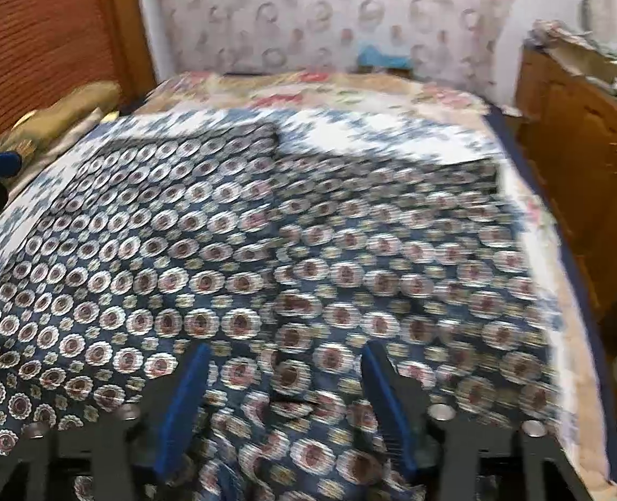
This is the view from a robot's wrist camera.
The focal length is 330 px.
more distant of the surface at [43, 73] / the surface at [232, 432] ... the surface at [43, 73]
the surface at [232, 432] ↔ the surface at [36, 203] distance ... 28.0cm
camera depth of the surface at [36, 203] ... 23.6cm
the surface at [299, 204] z-depth ... 23.0cm
measured depth of the surface at [347, 386] ... 13.9cm
farther target (the surface at [190, 54], the surface at [558, 244]) ... the surface at [190, 54]
